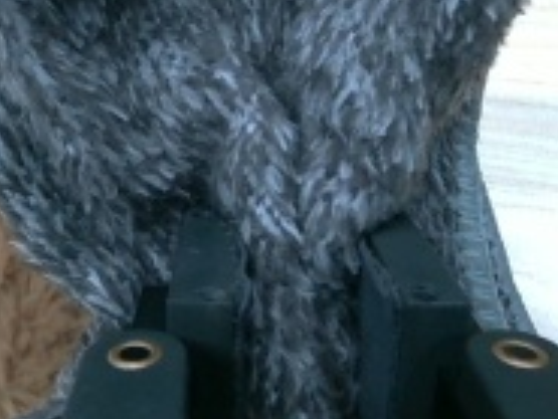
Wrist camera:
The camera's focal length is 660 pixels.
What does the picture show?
A close-up of dark gripper fingers at a fluffy grey material, with something brown and fuzzy at the left and a pale surface at the right.
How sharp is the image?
It is low-resolution and a little soft, though the fur texture is still visible.
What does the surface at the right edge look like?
Pale, with faint wood-like streaks
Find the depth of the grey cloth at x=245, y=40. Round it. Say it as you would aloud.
Ten centimetres
